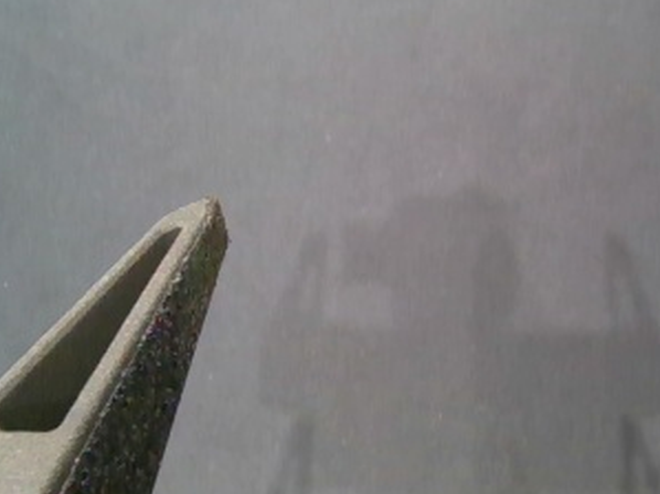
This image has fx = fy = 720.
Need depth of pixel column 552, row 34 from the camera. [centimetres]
27.6 centimetres
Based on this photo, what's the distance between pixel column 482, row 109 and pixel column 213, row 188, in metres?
0.104 metres
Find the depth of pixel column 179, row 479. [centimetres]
23.5 centimetres
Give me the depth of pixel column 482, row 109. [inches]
10.5 inches
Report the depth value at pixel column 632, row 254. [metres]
0.237 metres
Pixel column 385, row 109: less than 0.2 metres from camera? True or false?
False
